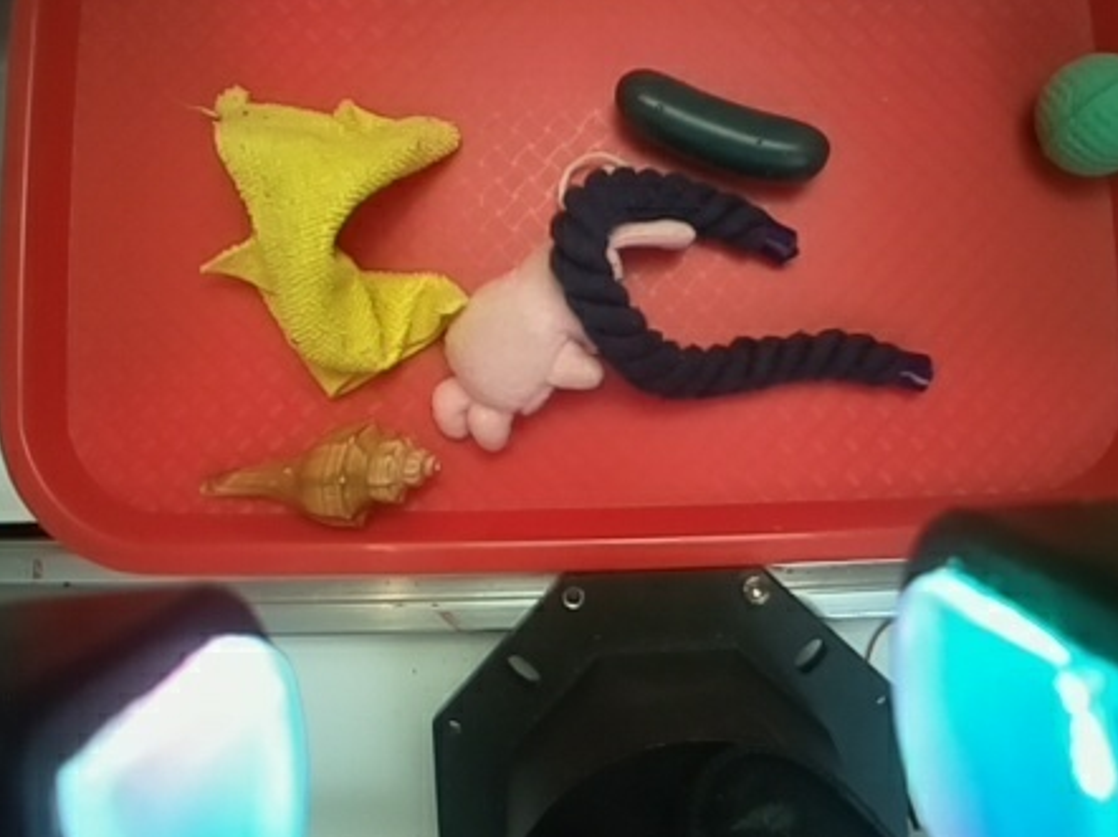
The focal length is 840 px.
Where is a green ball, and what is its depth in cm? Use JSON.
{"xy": [1099, 112], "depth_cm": 26.7}
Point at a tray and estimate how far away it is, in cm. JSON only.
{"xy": [595, 527], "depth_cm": 27.9}
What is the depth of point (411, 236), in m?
0.294
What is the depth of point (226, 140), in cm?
25.5
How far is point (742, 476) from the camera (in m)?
0.291
